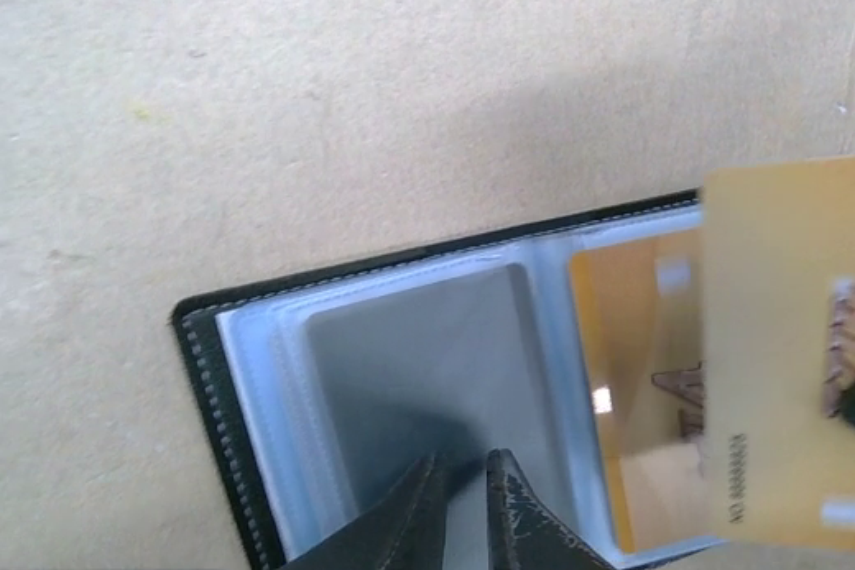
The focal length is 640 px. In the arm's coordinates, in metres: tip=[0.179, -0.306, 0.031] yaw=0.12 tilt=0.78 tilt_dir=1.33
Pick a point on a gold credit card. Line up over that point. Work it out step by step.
Gold credit card: at (642, 419)
Going straight down, the gripper lands at: (458, 457)
Offset right in the image ≈ 0.051 m
Offset up in the image ≈ 0.006 m
Image right, in the arm's axes = (cos(yaw), sin(yaw)) = (cos(0.12), sin(0.12)) = (0.993, 0.120)
Image up, in the arm's axes = (-sin(yaw), cos(yaw)) = (-0.120, 0.993)
Move = offset right · image right + offset up · image up = 0.051 · (0.993, 0.120) + 0.006 · (-0.120, 0.993) = (0.050, 0.012) m
Target = tip + move = (0.179, -0.306) + (0.050, 0.012) = (0.229, -0.294) m
Distance to move = √(0.050² + 0.012²) = 0.051 m
Lined up already (within 0.02 m)? 0.051 ≥ 0.02, so no
